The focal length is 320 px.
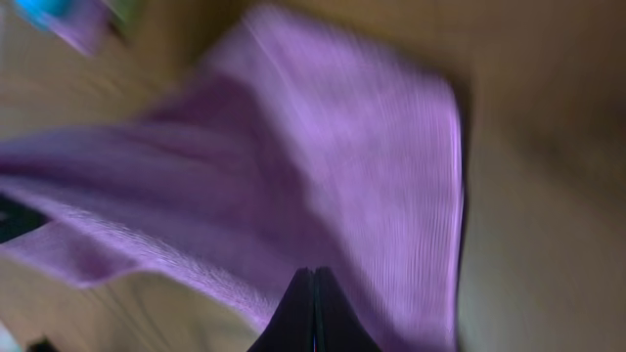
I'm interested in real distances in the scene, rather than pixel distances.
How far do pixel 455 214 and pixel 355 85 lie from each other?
10.0 centimetres

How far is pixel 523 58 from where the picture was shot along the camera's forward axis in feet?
0.52

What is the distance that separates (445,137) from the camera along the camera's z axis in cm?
17.7

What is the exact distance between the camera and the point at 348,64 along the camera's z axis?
20.9cm

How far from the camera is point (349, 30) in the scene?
21.2 cm

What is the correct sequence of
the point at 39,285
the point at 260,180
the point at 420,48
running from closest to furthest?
the point at 420,48 → the point at 260,180 → the point at 39,285

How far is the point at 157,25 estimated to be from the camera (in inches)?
12.96

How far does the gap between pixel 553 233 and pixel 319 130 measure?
144mm

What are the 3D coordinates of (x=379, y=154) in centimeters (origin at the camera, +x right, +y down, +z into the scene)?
(4.3, -1.2, 19.8)

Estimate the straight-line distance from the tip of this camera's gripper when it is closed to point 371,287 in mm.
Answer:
117

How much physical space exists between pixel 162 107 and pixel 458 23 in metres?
0.26

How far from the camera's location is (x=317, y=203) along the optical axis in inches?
8.71

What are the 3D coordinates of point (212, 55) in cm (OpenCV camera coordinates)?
(-8.7, -10.7, 28.4)

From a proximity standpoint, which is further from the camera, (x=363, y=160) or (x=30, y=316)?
(x=30, y=316)

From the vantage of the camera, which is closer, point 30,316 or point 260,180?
point 260,180

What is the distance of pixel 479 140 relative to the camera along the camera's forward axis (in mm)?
170

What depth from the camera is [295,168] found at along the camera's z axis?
0.23 meters

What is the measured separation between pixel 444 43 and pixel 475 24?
0.02 metres

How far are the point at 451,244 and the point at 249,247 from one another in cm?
12.8

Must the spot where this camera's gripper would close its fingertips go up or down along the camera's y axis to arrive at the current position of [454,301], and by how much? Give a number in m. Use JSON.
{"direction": "down", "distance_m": 0.036}

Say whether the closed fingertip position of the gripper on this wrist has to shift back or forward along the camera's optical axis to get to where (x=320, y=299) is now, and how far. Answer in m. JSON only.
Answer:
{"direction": "back", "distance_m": 0.023}

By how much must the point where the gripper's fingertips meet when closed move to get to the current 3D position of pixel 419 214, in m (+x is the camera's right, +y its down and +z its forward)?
(0.064, -0.011, 0.091)

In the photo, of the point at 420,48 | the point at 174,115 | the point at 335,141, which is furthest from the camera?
the point at 174,115

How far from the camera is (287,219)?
230 millimetres

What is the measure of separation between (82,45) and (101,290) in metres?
0.29

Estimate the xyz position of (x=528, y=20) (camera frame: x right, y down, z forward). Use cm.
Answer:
(11.0, -7.8, 15.9)

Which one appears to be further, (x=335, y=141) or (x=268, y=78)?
(x=268, y=78)
